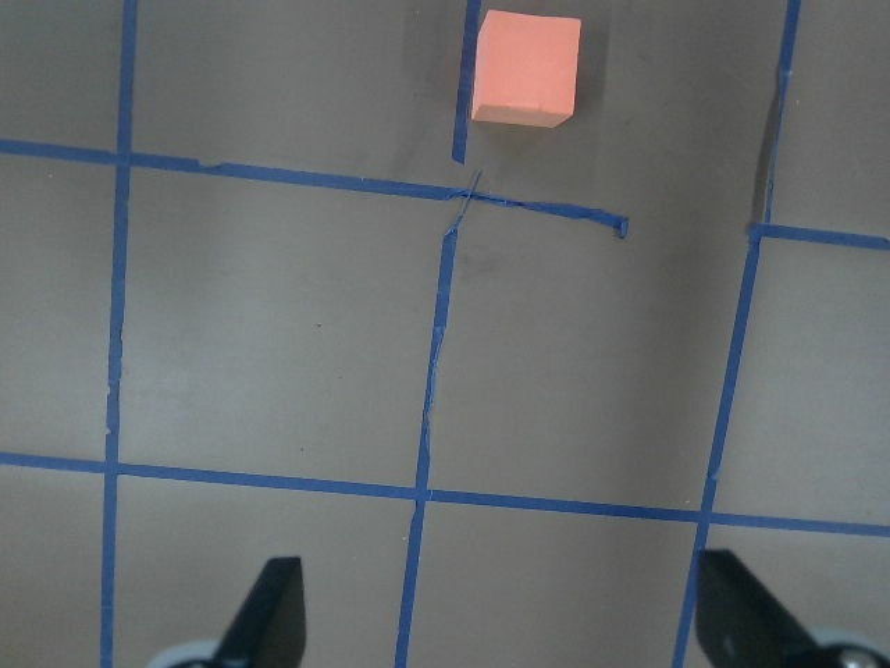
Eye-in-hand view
Distance from the claw tips to the orange block is estimated at 35.5 cm.
